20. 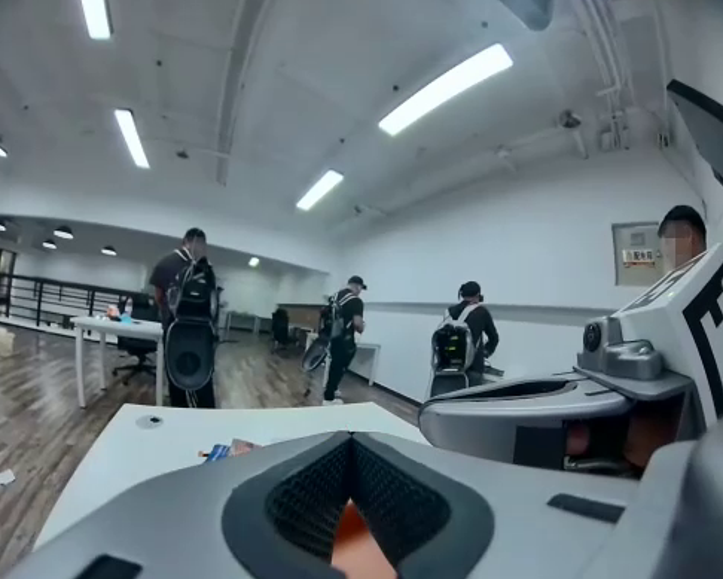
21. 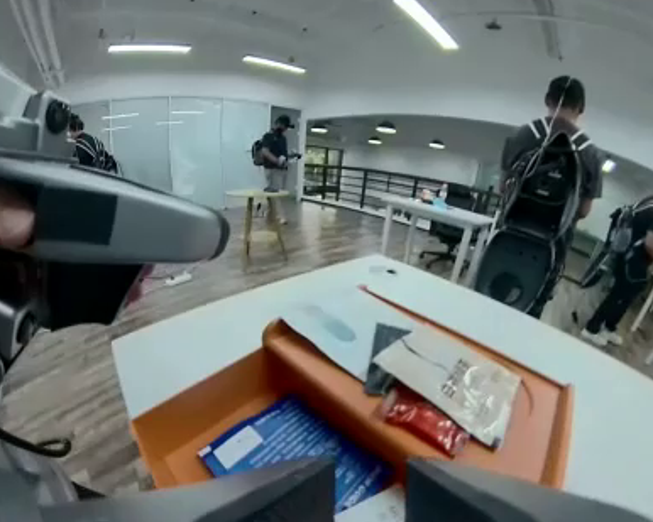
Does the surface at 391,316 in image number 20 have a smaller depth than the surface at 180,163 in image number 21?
yes
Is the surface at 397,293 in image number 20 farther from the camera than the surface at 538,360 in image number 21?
yes
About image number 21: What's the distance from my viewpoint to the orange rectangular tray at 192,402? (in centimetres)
17
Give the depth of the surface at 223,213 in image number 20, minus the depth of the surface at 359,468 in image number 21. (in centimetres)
368
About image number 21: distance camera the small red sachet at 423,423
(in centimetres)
12
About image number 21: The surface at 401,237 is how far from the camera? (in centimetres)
394
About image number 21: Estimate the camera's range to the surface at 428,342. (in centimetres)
18
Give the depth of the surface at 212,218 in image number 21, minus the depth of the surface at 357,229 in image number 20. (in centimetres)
-463
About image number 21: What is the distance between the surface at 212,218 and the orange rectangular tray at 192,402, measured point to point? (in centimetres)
15
